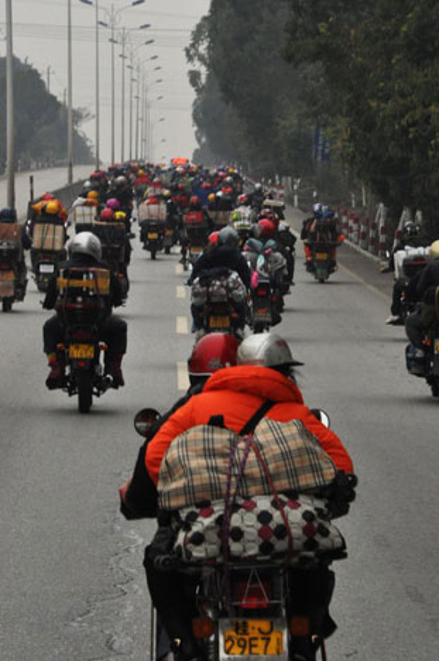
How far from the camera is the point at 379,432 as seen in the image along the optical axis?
1467cm

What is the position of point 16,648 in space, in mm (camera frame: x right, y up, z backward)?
(-851, -1333, -7567)

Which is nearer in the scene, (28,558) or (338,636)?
(338,636)

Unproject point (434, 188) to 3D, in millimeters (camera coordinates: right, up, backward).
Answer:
(4603, 3043, -38726)

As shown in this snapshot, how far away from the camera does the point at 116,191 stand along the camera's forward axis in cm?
4662

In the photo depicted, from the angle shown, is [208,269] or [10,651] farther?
[208,269]

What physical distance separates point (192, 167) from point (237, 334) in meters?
56.6

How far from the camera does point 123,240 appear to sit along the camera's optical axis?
1095 inches

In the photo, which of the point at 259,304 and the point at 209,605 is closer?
the point at 209,605

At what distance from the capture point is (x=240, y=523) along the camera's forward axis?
5.46 meters

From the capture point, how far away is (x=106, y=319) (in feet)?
52.4

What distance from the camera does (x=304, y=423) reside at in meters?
5.89

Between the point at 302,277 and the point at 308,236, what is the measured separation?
3316 millimetres

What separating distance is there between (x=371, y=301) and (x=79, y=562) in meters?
22.1

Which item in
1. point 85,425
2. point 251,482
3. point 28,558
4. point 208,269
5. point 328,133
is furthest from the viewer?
point 328,133

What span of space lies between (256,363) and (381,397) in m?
11.3

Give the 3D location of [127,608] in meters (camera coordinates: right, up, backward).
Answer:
(-0.43, -1.28, -8.36)

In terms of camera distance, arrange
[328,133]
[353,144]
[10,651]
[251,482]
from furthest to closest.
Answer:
[328,133] → [353,144] → [10,651] → [251,482]

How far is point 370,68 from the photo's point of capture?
1596 inches

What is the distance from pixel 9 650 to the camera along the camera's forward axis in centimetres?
754

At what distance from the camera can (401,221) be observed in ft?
148

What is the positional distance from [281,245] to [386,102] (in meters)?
12.8

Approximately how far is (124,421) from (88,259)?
1723mm
